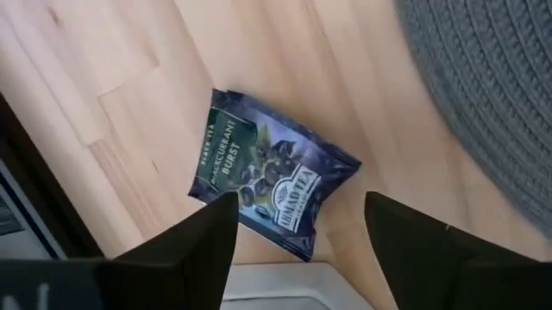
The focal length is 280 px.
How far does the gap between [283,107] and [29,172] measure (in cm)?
16.5

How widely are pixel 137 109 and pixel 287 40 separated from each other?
89mm

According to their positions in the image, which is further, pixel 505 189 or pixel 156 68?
pixel 156 68

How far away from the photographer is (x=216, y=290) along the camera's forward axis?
8.0 centimetres

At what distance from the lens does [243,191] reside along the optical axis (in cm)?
13.5

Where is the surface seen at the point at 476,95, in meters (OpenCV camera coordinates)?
(0.078, -0.025, 0.109)

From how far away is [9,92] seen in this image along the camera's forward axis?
0.167m

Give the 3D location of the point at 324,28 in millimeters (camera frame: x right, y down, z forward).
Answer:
(19, -54, 116)

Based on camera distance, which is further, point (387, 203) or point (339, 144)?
point (339, 144)

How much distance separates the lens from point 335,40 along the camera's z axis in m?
0.116

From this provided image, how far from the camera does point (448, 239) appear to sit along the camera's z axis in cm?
6.6

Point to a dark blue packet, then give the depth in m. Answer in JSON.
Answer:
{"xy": [269, 182], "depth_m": 0.128}

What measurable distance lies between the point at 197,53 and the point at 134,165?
0.252ft

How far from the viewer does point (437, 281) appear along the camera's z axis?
0.215 feet

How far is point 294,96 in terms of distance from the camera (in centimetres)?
12.8

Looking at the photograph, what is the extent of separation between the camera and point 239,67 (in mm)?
129

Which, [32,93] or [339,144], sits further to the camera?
[32,93]

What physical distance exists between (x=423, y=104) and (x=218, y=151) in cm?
9.3
